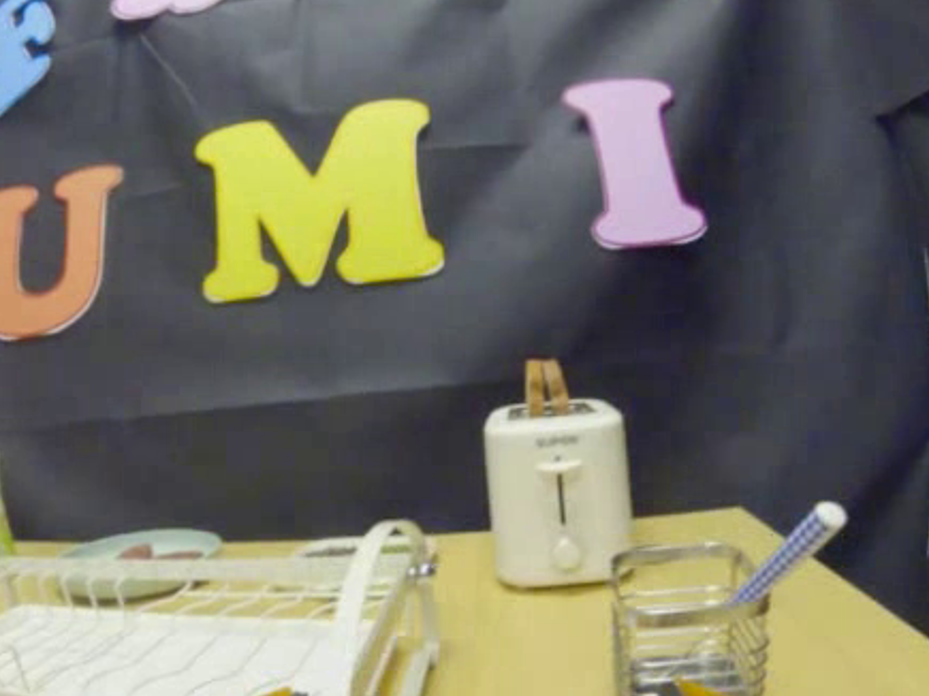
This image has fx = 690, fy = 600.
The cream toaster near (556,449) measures 118 millimetres across.
